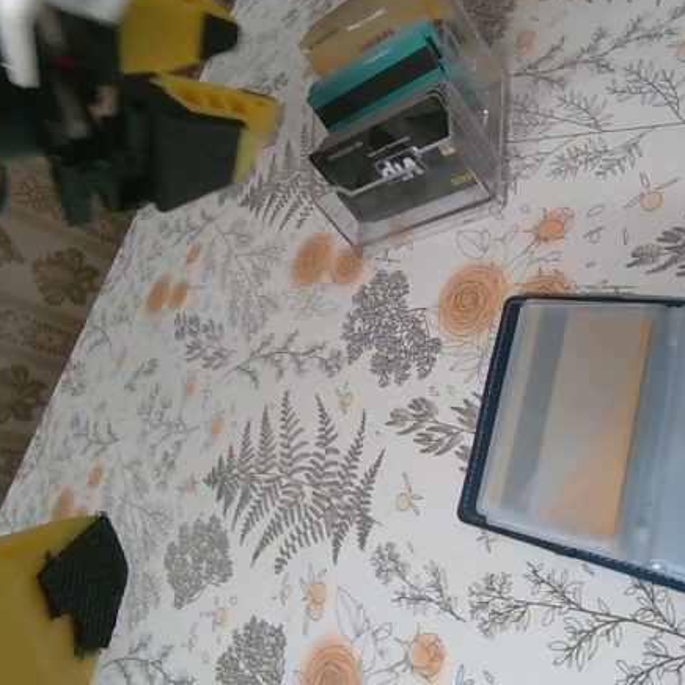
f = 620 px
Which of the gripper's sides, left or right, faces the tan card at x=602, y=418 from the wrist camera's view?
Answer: right
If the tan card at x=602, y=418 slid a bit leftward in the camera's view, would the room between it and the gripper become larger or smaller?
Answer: smaller
